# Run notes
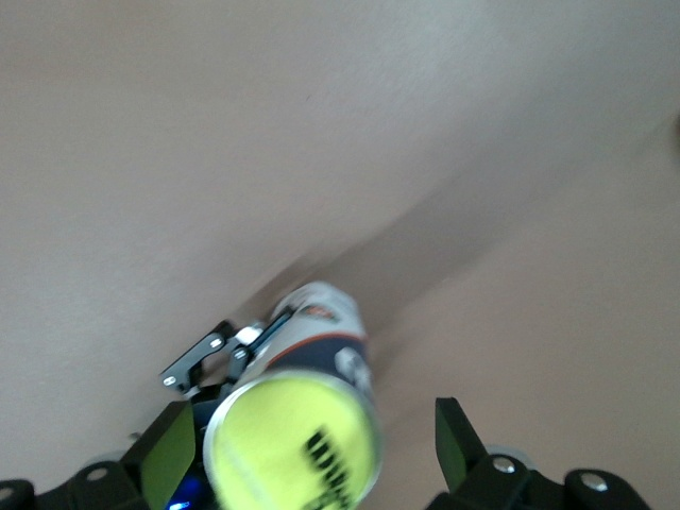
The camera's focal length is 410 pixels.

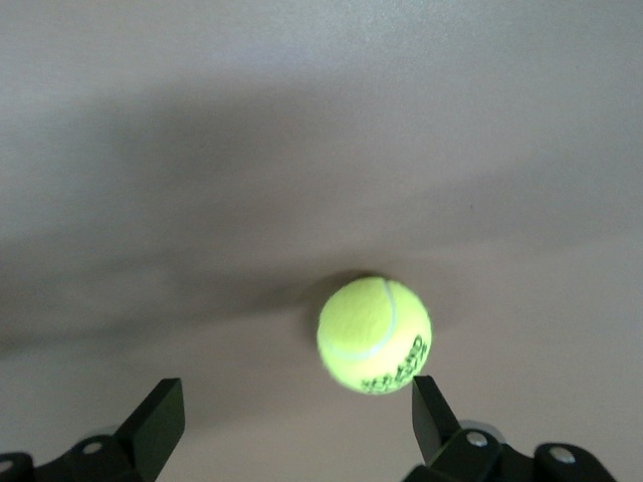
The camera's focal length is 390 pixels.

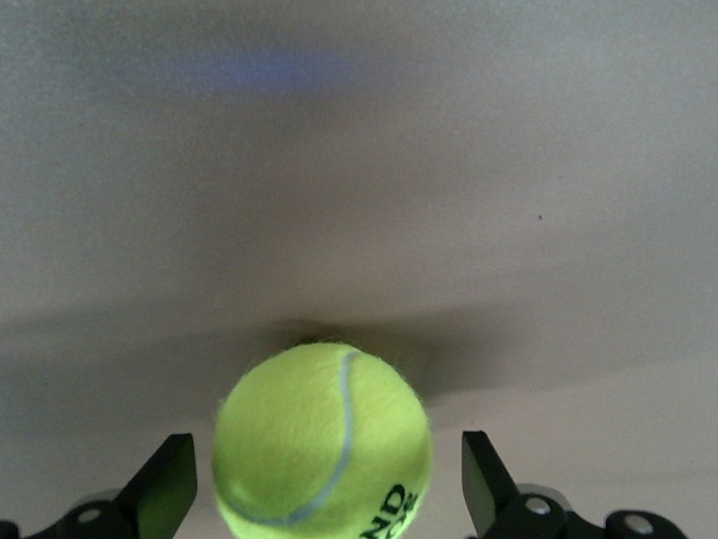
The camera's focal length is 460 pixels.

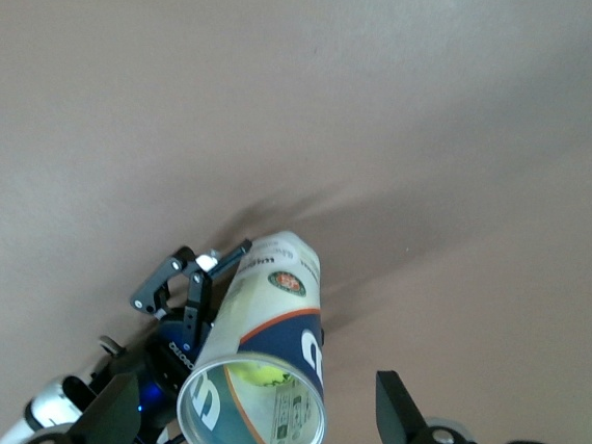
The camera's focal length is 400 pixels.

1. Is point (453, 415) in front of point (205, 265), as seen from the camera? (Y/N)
N
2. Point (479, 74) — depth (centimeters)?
approximately 35.1 cm
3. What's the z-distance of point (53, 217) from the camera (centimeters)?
approximately 38.6 cm
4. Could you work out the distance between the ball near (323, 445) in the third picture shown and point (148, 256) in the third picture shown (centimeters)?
approximately 7.9 cm
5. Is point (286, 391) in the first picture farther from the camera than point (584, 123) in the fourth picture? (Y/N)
N
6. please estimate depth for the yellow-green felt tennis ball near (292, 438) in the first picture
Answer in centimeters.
approximately 17.7 cm
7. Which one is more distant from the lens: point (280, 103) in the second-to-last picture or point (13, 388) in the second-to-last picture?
point (13, 388) in the second-to-last picture
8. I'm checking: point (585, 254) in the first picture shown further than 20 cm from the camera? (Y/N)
Y
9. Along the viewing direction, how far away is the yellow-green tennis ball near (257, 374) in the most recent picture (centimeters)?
approximately 26.3 cm
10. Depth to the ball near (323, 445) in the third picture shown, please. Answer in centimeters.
approximately 12.2 cm
